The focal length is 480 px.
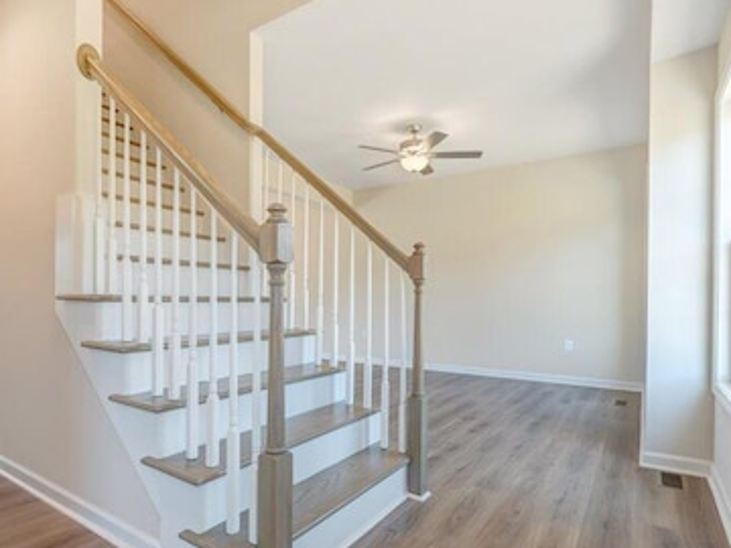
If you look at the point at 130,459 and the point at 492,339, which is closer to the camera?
the point at 130,459

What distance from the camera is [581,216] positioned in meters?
5.71

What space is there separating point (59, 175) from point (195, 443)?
1.41 meters

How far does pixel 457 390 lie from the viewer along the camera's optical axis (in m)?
5.06

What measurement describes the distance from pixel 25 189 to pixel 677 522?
3.40 metres

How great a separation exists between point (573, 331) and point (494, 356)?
36.9 inches

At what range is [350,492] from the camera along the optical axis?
183 cm

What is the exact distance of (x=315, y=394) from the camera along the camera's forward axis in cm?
236

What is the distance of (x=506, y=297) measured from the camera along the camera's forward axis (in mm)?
6065

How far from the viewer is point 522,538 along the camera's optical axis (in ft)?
6.43

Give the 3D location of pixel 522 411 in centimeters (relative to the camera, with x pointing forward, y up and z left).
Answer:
(424, -121, -134)

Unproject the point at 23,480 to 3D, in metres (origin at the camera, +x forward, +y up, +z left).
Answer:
(2.17, -1.03, 1.70)

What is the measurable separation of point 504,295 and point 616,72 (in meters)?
2.91

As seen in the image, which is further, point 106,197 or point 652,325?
point 652,325

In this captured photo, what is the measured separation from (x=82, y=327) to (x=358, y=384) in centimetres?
260

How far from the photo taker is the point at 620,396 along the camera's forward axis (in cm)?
497

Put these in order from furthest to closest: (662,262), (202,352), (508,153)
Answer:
(508,153) > (662,262) > (202,352)

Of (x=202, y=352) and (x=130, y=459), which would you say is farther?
(x=202, y=352)

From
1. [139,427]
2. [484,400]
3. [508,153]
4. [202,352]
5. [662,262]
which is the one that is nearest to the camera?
[139,427]

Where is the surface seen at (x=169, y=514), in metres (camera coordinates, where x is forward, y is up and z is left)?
(1.56, -0.84, 0.69)

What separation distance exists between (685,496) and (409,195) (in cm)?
495

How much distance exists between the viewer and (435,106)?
4341 millimetres

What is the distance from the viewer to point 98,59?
84.5 inches
